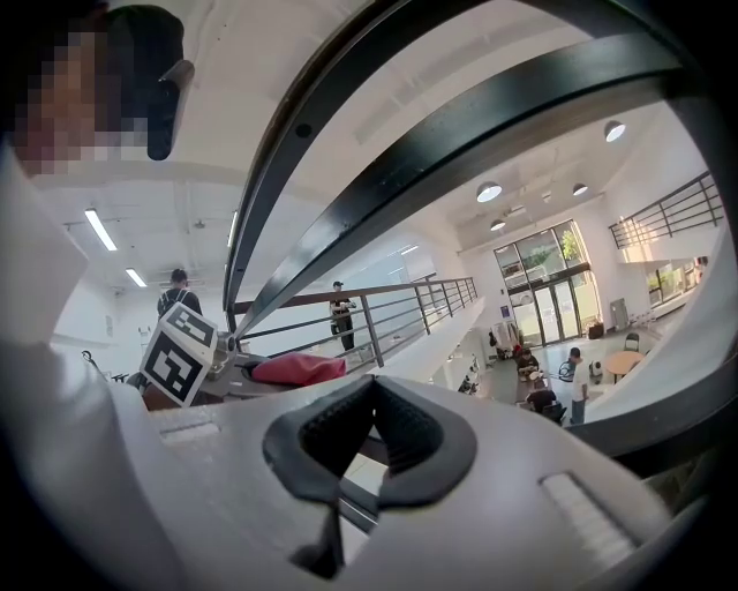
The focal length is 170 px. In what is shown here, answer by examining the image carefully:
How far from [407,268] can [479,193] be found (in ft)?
9.10

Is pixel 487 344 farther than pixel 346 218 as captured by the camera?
Yes

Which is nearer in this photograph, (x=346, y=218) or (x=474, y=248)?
(x=346, y=218)

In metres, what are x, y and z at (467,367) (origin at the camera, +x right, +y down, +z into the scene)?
(2.048, 1.673, 3.416)

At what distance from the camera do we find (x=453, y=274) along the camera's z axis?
5.18 meters

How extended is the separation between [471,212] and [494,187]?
3198 millimetres

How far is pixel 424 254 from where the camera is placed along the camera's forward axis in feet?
15.31

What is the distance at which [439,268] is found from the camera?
14.591ft

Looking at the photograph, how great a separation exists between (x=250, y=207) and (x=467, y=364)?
175.66 inches

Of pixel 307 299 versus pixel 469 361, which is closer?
pixel 307 299

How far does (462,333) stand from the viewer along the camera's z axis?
3.31m

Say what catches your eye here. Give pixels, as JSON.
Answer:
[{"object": "handrail", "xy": [461, 139]}]

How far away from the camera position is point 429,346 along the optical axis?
87.07 inches

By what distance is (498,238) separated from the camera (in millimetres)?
5507

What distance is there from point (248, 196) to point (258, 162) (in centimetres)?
8.2

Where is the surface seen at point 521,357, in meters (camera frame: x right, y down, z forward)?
(3.711, 1.649, 3.482)

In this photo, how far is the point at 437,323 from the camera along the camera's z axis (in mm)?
3195

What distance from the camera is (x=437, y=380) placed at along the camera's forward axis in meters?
2.41
